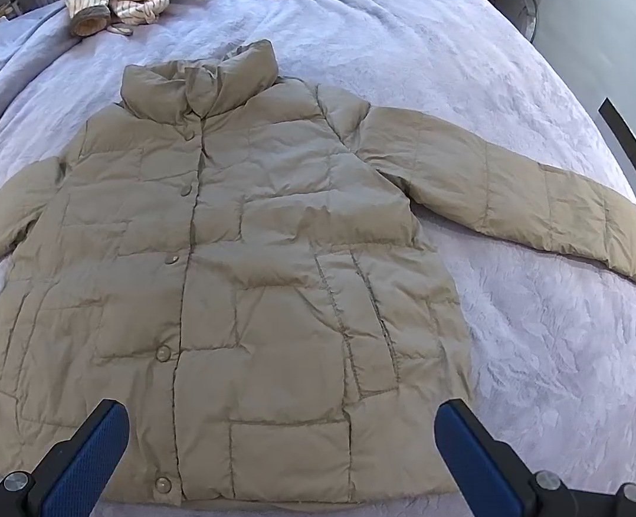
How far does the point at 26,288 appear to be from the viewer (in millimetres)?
340

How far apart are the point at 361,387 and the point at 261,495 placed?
127mm

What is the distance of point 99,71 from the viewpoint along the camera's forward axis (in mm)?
600

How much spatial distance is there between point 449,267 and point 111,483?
1.363ft

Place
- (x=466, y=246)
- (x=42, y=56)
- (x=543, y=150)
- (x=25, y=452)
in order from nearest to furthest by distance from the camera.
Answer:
1. (x=25, y=452)
2. (x=466, y=246)
3. (x=543, y=150)
4. (x=42, y=56)

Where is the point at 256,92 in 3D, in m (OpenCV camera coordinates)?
(-0.083, -0.243, 0.480)

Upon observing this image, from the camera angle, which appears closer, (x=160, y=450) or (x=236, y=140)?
(x=160, y=450)

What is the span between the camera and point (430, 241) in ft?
1.324

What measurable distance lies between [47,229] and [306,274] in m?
0.352

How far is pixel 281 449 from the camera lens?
0.264m

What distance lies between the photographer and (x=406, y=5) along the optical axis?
0.716 meters

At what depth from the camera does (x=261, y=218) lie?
0.388 meters

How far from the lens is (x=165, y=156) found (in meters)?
0.447

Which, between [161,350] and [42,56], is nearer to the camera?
[161,350]

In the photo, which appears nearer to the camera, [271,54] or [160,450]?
[160,450]

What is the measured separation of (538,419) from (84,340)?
1.596 ft

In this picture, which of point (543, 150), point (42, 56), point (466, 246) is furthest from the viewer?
point (42, 56)

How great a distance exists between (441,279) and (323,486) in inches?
9.02

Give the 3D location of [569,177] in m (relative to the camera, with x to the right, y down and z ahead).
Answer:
(0.388, -0.134, 0.448)

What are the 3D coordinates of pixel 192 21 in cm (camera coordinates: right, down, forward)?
(-26.9, -56.1, 66.9)

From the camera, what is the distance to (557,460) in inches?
11.11

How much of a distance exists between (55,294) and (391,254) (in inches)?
14.94

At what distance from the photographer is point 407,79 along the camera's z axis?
55.6cm
